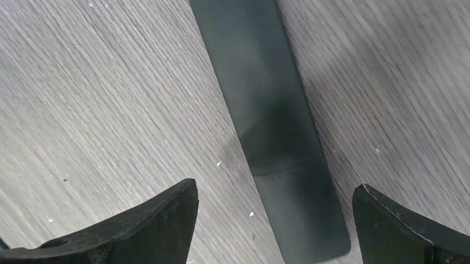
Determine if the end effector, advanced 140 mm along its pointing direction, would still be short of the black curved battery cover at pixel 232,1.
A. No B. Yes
A. No
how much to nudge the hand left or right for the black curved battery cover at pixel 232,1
left 20 mm
